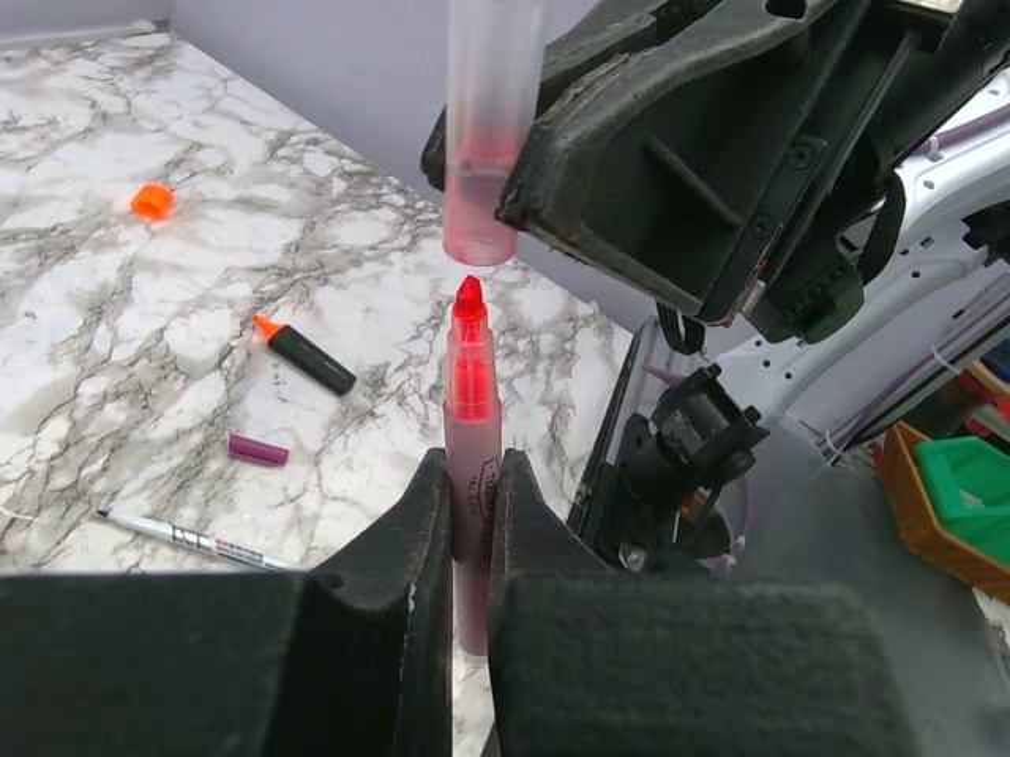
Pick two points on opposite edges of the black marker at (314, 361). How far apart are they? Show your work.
Physical size ≈ 9.9 cm
Edge pixels: (254, 319), (351, 387)
Apparent size = √((351 - 254)² + (387 - 319)²) = 118 px
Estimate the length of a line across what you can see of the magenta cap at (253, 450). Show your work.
Physical size ≈ 4.0 cm
Edge pixels: (228, 443), (285, 460)
Apparent size = √((285 - 228)² + (460 - 443)²) = 59 px
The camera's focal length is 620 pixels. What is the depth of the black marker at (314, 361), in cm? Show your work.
Distance = focal length · physical size / apparent size = 620 · 9.9 / 118 = 52.0 cm
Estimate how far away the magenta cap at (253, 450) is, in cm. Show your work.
Distance = focal length · physical size / apparent size = 620 · 4.0 / 59 = 42.0 cm
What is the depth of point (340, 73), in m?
0.78
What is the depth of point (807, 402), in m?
0.82
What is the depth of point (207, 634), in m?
0.03
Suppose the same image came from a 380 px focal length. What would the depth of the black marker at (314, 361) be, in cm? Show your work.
Distance = focal length · physical size / apparent size = 380 · 9.9 / 118 = 31.9 cm
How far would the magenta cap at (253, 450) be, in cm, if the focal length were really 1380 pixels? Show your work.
Distance = focal length · physical size / apparent size = 1380 · 4.0 / 59 = 93.6 cm
